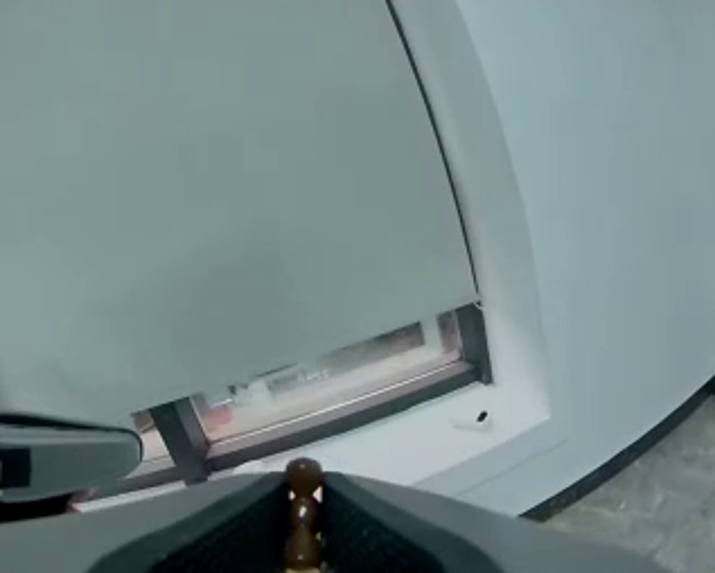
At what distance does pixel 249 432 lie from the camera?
96.5 cm

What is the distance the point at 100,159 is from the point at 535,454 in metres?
1.29

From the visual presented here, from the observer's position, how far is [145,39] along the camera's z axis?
0.65 meters

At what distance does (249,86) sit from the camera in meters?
0.72

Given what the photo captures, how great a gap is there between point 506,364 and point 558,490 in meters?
0.41

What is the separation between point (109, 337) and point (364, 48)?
3.128 feet

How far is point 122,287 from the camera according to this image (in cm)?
68.3

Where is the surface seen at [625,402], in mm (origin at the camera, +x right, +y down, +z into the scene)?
(791, 319, 847)

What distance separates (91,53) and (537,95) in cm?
105.9

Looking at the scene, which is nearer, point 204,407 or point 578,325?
point 578,325

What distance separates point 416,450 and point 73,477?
2.612ft

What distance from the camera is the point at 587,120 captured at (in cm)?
71.6

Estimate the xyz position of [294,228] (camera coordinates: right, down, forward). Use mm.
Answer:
(-144, -134, 772)

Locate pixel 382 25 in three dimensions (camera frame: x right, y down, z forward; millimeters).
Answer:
(81, -681, 789)

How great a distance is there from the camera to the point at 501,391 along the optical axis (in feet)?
3.06

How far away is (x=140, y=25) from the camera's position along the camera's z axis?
2.099 feet

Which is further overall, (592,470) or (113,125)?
(592,470)

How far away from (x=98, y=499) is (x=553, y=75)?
67.26 inches

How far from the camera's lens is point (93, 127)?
636mm

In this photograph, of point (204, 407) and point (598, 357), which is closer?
point (598, 357)

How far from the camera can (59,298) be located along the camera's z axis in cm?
64.3
